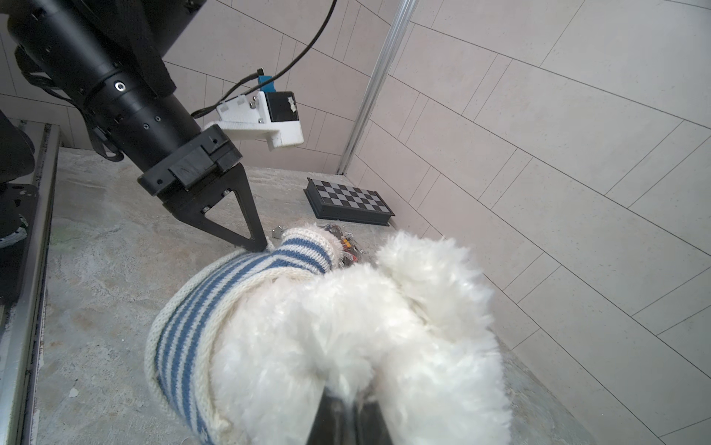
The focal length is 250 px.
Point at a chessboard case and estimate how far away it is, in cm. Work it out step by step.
Location: (344, 203)
Edge pixels: (306, 196), (394, 214)
Size in the image = sqrt((394 - 306)**2 + (214 - 196)**2) = 90 px
Real size ~ 25.9 cm
Depth = focal length * real size / size in the image = 250 * 25.9 / 90 = 71.9 cm
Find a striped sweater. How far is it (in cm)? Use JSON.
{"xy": [183, 332], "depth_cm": 12.8}
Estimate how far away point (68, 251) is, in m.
0.332
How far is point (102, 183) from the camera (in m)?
0.441
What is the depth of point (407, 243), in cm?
10.9
